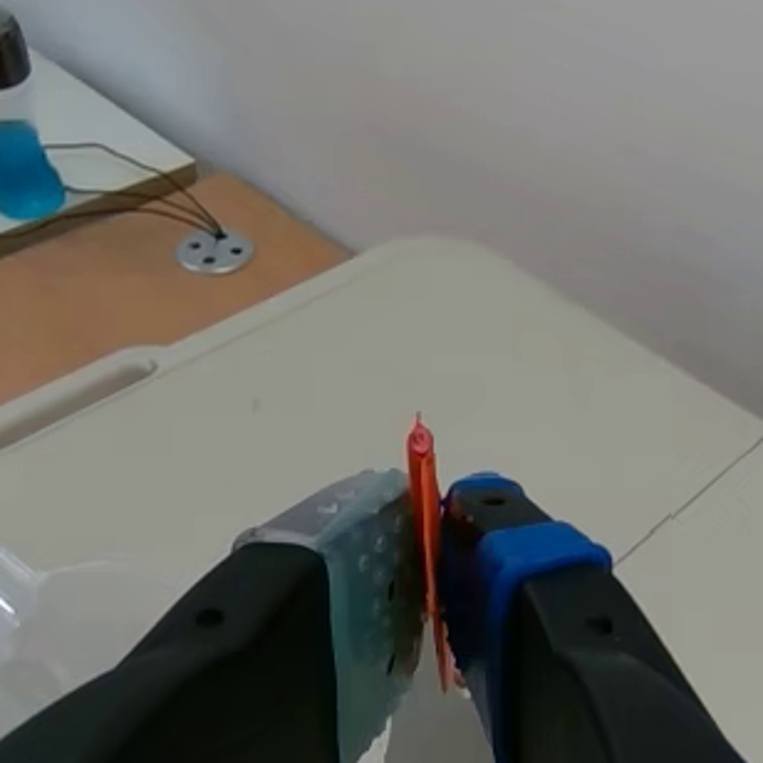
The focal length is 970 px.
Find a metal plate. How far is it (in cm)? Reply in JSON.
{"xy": [201, 251], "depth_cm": 95.7}
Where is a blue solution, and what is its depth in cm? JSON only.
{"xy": [26, 184], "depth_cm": 94.8}
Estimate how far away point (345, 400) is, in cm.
52.5
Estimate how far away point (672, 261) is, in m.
0.71
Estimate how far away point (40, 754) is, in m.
0.07
